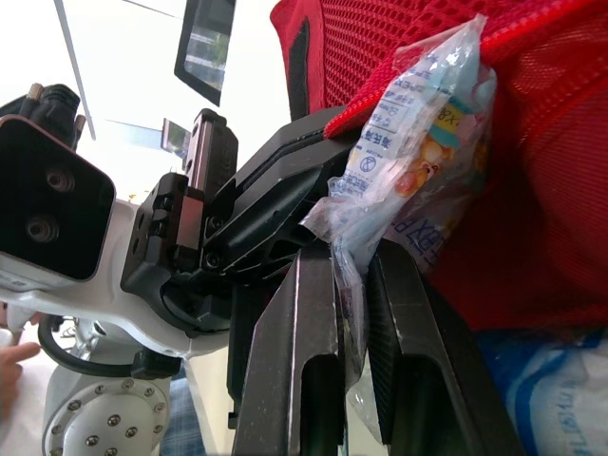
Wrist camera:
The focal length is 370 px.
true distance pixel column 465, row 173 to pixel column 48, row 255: 0.111 m.
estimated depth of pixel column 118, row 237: 0.128 m.
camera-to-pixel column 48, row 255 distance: 0.103 m.
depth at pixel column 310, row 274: 0.069 m.
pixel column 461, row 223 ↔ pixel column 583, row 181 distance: 0.038 m.
